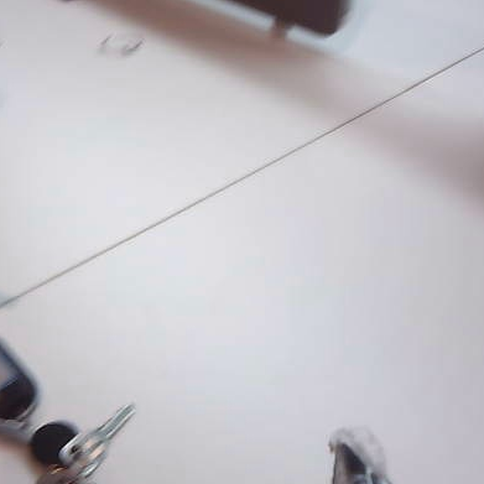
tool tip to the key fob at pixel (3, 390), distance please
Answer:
26.8 cm
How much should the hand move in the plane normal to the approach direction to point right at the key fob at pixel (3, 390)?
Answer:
left: 10.8 cm, down: 17.4 cm
